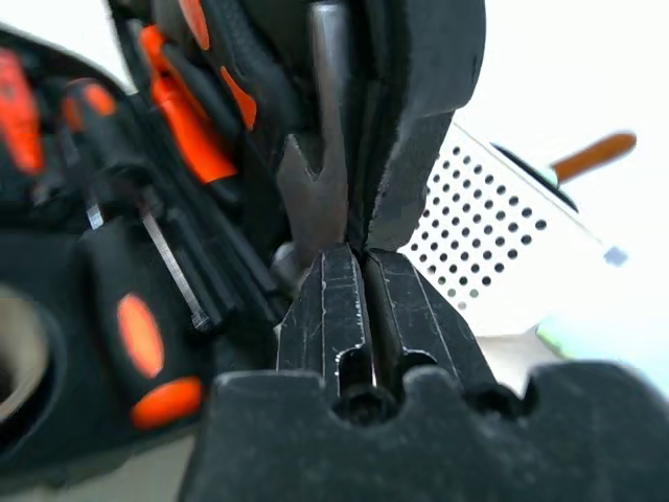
Operator: Tell me the distance from the camera to pixel x=123, y=326.
A: 15.0 cm
B: 30.7 cm
C: 62.7 cm
Robot: A
Operator: I'd like the distance from the camera to pixel x=628, y=207.
A: 245.1 cm
B: 53.8 cm
C: 114.8 cm
Robot: B
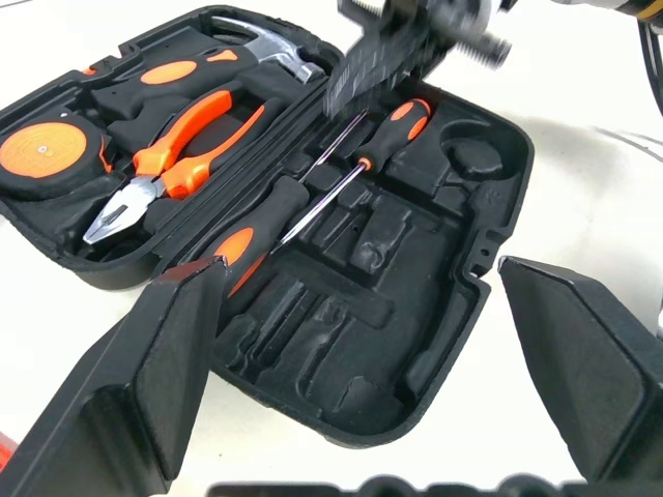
Operator: Tell me the distance from the camera to pixel x=381, y=175.
A: 26.1 cm
B: 49.4 cm
Robot: A
Operator: I'd like the distance from the camera to pixel x=279, y=121.
A: 25.9 cm
B: 11.8 cm
Robot: A
